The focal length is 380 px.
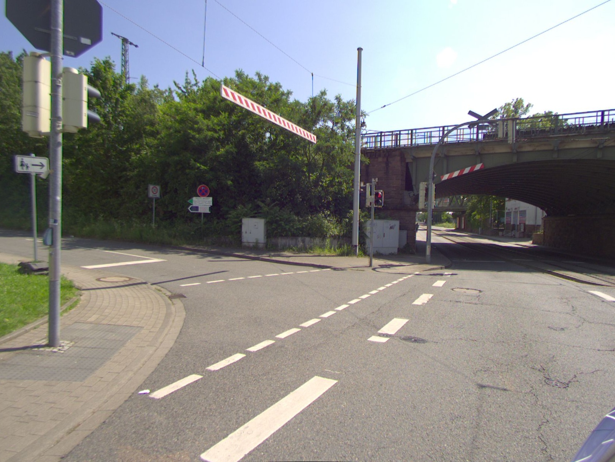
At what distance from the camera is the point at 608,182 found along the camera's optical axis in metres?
22.0

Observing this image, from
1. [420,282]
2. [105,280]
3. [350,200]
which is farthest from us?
[350,200]

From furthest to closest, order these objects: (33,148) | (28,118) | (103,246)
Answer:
(33,148) → (103,246) → (28,118)

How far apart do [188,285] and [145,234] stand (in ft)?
37.2

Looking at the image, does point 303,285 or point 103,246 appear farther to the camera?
point 103,246

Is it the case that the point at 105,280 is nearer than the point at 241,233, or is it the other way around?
the point at 105,280

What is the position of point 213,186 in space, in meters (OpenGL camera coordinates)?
(-4.79, 2.17, -19.50)

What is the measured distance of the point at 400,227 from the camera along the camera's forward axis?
2002 centimetres

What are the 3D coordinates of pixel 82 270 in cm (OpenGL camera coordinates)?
(-564, -96, -964)

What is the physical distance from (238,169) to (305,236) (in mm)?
6096

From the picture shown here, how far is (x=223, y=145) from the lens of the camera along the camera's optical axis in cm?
2005

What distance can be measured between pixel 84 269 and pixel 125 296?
11.7 feet

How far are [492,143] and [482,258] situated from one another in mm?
5845

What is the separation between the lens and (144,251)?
615 inches

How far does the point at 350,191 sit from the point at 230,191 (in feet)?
24.2

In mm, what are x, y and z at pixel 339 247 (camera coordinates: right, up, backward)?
(1547, -769, -18668)

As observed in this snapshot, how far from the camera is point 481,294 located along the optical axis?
8.98 m

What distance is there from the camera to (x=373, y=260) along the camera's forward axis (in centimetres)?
1677

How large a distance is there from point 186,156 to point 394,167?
11.5 meters

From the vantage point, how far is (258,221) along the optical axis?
1750 centimetres

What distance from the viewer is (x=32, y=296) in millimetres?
5830

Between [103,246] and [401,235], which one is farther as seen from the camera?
[401,235]

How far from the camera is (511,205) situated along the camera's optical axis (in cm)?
5869
